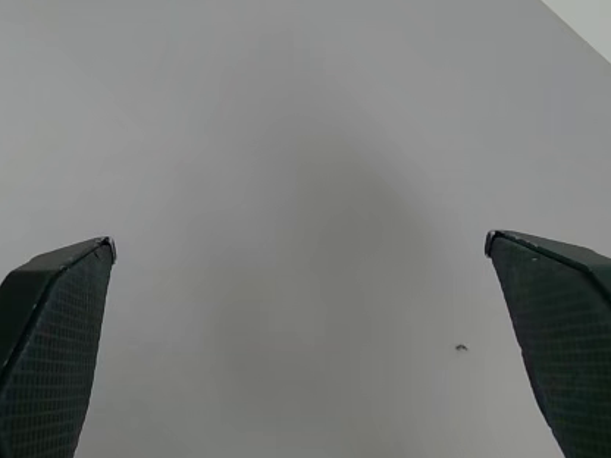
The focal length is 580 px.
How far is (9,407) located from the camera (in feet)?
0.195

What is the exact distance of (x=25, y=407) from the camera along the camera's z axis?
0.063 m

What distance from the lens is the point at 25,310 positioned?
67 millimetres

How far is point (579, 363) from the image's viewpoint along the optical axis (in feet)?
0.269

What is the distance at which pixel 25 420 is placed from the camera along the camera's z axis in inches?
2.49

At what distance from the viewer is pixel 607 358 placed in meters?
0.076

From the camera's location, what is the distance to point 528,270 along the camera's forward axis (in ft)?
0.313

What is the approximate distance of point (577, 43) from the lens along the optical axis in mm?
345

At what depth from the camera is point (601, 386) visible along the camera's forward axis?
0.077 metres
